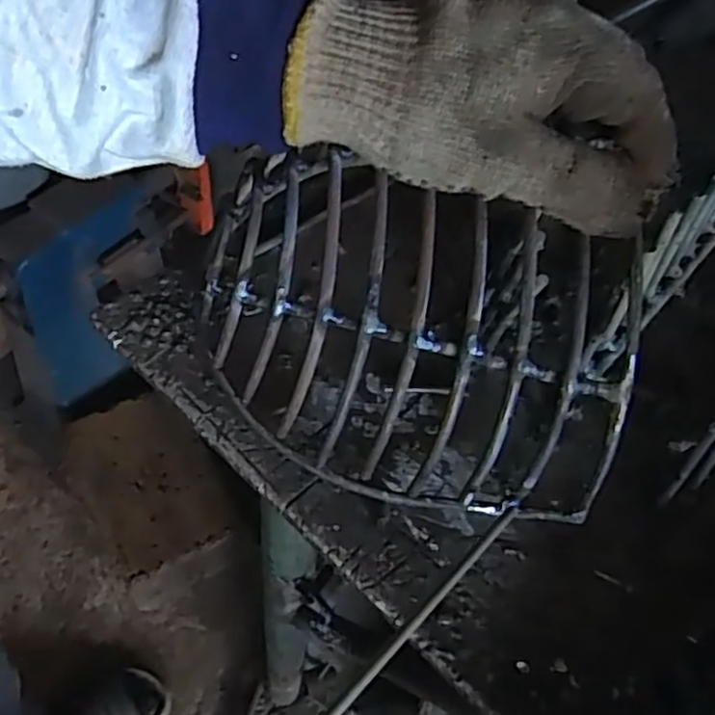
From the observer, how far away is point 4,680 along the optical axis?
64.1 cm

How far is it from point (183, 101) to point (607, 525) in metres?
0.25

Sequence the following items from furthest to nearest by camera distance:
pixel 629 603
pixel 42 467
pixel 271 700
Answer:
pixel 42 467
pixel 271 700
pixel 629 603

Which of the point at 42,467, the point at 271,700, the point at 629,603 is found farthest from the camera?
the point at 42,467

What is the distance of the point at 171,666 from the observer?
1.10 m

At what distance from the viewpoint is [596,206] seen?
257mm

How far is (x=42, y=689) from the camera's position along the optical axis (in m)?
1.05

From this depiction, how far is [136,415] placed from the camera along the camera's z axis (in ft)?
3.87

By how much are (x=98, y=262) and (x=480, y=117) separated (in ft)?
3.23

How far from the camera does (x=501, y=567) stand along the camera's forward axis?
30.1 cm

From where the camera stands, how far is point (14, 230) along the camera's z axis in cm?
105.5

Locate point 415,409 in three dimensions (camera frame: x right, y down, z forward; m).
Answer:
(0.028, 0.025, 0.344)

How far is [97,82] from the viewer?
0.806 feet

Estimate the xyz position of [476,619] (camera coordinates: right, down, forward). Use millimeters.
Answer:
(48, 105, 285)

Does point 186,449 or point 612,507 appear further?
point 186,449

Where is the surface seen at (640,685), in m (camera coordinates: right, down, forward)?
(0.110, 0.128, 0.276)

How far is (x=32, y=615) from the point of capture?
1141mm

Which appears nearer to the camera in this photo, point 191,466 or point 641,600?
point 641,600

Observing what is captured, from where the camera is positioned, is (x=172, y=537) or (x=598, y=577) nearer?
(x=598, y=577)

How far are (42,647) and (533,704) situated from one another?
3.506 ft

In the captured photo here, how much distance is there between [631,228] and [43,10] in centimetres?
21.9

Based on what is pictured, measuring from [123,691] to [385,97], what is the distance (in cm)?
104.9

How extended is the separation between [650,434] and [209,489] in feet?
2.86
